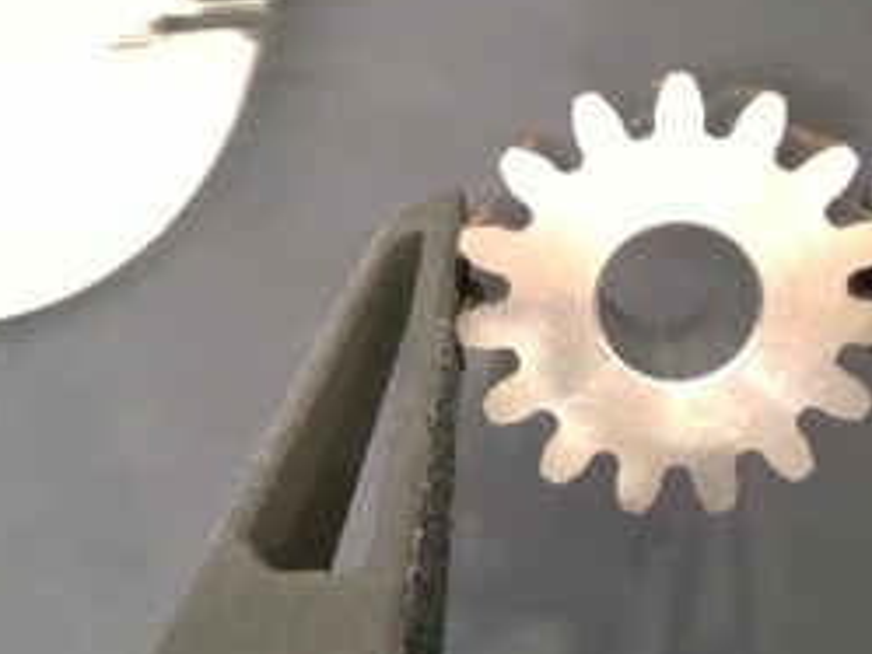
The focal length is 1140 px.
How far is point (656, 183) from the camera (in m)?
0.104
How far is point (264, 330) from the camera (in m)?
0.218
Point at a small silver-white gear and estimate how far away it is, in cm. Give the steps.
Pixel: (667, 180)
Edges: (679, 75), (679, 466)
Apparent size = 466 - 75 = 391 px
Actual size ≈ 3.9 cm
Depth = focal length × actual size / apparent size = 1140 × 3.9 / 391 = 11.4 cm
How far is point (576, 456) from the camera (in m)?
0.114
